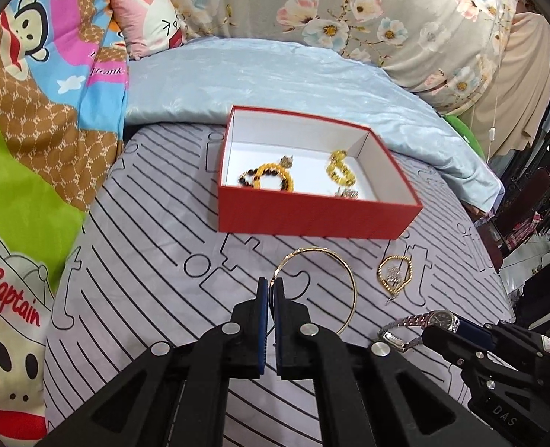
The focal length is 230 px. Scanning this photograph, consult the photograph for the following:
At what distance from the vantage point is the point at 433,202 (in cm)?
35.2

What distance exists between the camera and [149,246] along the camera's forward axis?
20.6 cm

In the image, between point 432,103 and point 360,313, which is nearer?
point 360,313

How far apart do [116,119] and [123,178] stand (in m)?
0.142

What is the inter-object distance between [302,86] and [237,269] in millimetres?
488

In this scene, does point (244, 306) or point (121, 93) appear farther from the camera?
point (121, 93)

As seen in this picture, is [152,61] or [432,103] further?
[432,103]

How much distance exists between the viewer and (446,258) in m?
0.274

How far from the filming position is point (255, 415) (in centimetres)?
13.4

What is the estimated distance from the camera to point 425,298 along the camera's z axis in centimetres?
22.8

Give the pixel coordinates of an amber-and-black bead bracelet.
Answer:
(266, 178)

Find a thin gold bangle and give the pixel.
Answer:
[345, 277]

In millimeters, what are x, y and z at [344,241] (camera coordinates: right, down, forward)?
(80, 21, 257)

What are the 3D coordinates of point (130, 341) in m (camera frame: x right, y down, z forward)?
(-0.122, 0.100, 0.147)

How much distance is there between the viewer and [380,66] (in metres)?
0.911

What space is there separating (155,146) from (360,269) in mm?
334

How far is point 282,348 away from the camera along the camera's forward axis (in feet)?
0.235

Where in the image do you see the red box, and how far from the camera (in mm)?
[319,221], 230 mm

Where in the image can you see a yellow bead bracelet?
(339,167)

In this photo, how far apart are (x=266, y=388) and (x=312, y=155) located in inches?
12.82

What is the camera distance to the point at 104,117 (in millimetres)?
280
